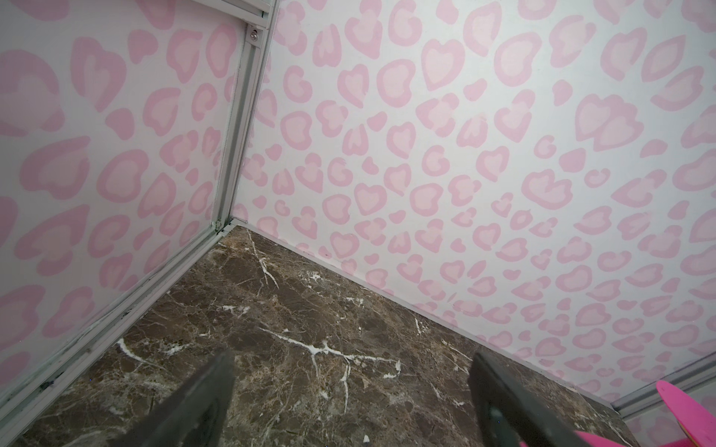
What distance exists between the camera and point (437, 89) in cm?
44.6

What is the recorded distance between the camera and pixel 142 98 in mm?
298

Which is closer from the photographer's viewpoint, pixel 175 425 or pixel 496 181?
pixel 175 425

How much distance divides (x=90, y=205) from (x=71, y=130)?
0.296ft

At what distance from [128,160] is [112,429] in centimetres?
29.0

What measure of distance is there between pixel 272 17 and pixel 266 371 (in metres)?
0.531

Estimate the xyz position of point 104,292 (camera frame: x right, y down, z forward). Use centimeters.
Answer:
(-36.1, 9.5, 37.0)

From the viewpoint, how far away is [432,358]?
1.767 ft

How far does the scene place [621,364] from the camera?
25.74 inches

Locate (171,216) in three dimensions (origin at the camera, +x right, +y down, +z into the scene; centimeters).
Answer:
(-31.7, -1.1, 45.0)

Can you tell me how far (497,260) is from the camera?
57.7 cm

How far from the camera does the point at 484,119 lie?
456 mm

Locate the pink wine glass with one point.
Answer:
(681, 402)

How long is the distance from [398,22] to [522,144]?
301 millimetres

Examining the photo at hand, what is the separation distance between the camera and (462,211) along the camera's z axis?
537 mm

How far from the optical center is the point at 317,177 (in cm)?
54.8

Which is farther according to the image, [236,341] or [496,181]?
[496,181]
